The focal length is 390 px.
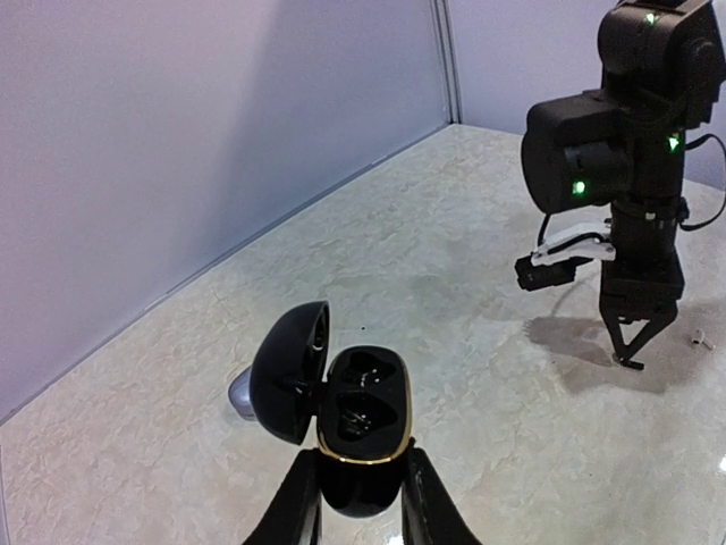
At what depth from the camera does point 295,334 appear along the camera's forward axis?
0.318 ft

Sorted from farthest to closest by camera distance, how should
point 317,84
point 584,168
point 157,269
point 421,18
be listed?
point 421,18, point 317,84, point 157,269, point 584,168

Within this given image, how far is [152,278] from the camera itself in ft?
1.804

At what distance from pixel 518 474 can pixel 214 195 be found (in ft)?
1.826

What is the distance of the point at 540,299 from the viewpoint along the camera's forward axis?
399 millimetres

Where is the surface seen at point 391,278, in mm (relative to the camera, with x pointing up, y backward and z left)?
(-14, -480, -40)

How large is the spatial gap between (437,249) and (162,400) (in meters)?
0.395

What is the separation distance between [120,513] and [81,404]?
191 millimetres

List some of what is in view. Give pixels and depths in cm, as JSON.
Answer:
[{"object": "open charging case", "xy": [363, 414], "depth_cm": 9.1}]

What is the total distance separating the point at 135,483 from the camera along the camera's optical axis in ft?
1.007

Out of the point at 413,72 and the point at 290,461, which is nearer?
the point at 290,461

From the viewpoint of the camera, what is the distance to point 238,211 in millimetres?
622

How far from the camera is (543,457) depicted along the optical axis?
0.265 metres

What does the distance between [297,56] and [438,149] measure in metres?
0.343

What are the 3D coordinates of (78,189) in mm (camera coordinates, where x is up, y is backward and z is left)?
(108, -427, 386)

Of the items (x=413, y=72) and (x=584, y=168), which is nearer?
(x=584, y=168)

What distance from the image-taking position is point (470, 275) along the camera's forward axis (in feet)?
1.492

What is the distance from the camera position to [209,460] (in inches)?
12.70
